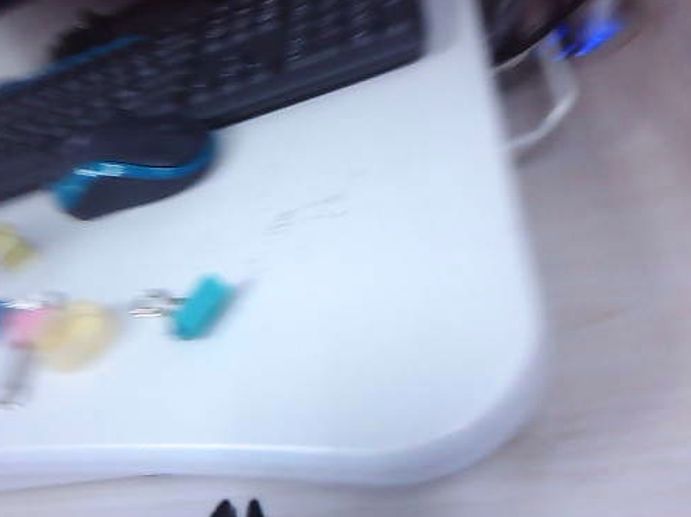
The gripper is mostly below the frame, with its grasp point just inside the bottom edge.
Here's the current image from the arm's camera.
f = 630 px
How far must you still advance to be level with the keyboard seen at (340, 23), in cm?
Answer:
32.6 cm or so.
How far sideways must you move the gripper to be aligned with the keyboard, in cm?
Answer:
Approximately 2.4 cm right.
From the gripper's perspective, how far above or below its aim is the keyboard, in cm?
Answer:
0.7 cm up.
